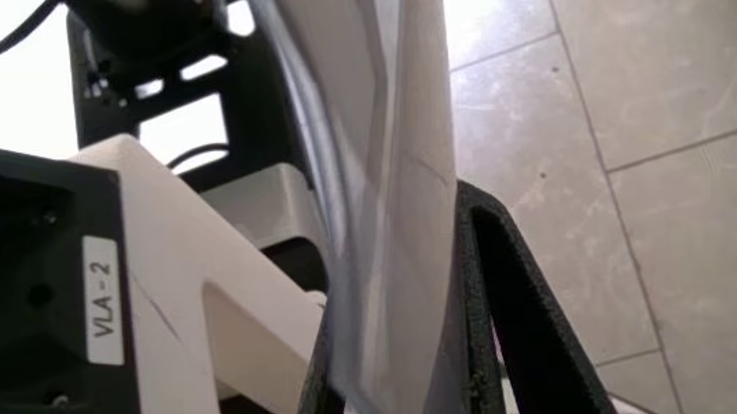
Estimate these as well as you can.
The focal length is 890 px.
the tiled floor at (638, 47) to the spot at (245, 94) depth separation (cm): 93
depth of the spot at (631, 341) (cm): 133
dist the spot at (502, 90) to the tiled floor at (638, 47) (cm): 24
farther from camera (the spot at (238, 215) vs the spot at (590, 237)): spot at (590, 237)
